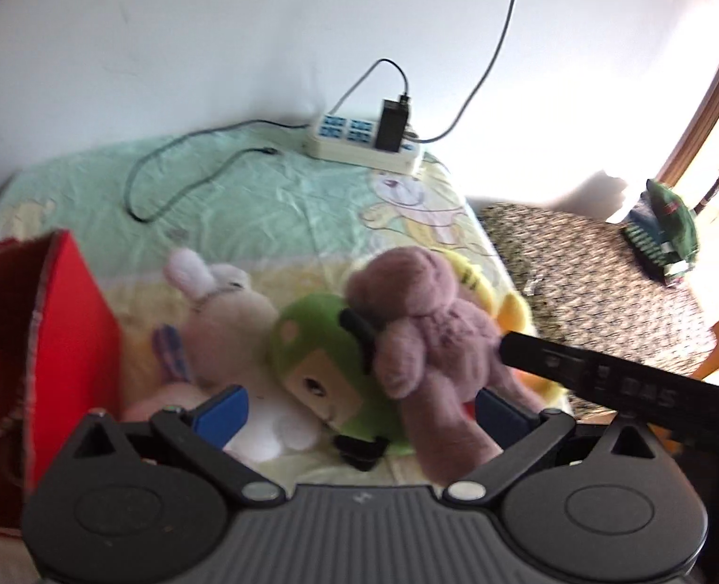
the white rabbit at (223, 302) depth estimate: 22 cm
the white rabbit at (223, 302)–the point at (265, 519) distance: 19 cm
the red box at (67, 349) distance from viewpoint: 16 cm
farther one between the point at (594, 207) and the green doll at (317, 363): the point at (594, 207)
